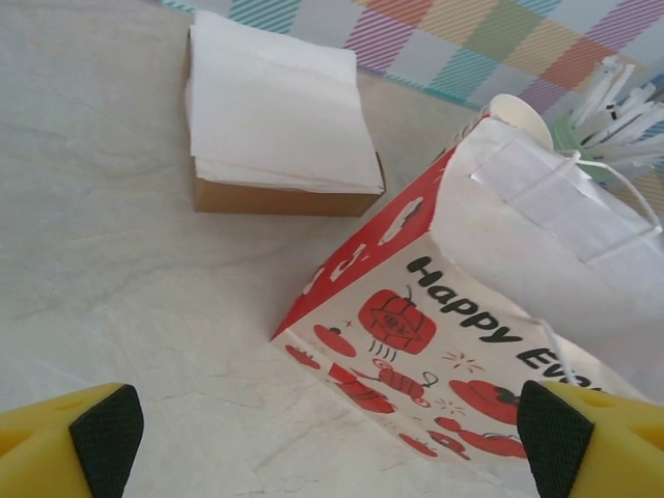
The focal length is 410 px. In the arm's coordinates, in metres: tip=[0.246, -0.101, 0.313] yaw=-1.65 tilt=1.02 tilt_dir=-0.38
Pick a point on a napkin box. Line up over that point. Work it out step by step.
Napkin box: at (213, 197)
Going straight down, the gripper lands at: (169, 453)
Error right in the image ~ -0.001 m
Error up in the image ~ 0.225 m
Image right, in the arm's axes = (cos(yaw), sin(yaw)) = (cos(-1.65), sin(-1.65)) = (-0.079, -0.997)
Image up, in the arm's axes = (-sin(yaw), cos(yaw)) = (0.997, -0.079)
Move = error right * image right + error up * image up = -0.001 * (-0.079, -0.997) + 0.225 * (0.997, -0.079) = (0.224, -0.017) m
Goal = tip + move = (0.246, -0.101) + (0.224, -0.017) = (0.470, -0.118) m
Length of the move = sqrt(0.224**2 + (-0.017)**2) = 0.225 m
Lined up before moving (within 0.02 m)? 0.225 >= 0.02, so no
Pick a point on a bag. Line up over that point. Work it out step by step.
Bag: at (422, 347)
Going straight down, the gripper lands at: (169, 453)
Error right in the image ~ 0.114 m
Error up in the image ~ 0.052 m
Image right, in the arm's axes = (cos(yaw), sin(yaw)) = (cos(-1.65), sin(-1.65)) = (-0.079, -0.997)
Image up, in the arm's axes = (-sin(yaw), cos(yaw)) = (0.997, -0.079)
Move = error right * image right + error up * image up = 0.114 * (-0.079, -0.997) + 0.052 * (0.997, -0.079) = (0.043, -0.118) m
Goal = tip + move = (0.246, -0.101) + (0.043, -0.118) = (0.289, -0.219) m
Length of the move = sqrt(0.043**2 + (-0.118)**2) = 0.126 m
Lined up before moving (within 0.02 m)? 0.126 >= 0.02, so no
